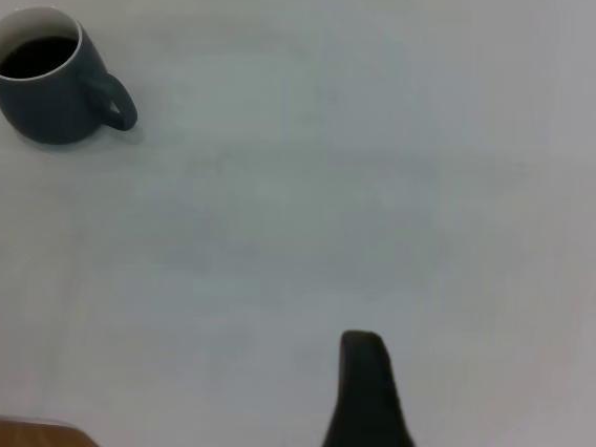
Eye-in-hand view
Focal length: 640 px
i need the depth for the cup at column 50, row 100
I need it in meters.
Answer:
About 0.512 m.
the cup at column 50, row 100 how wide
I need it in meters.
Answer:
It's about 0.093 m across.
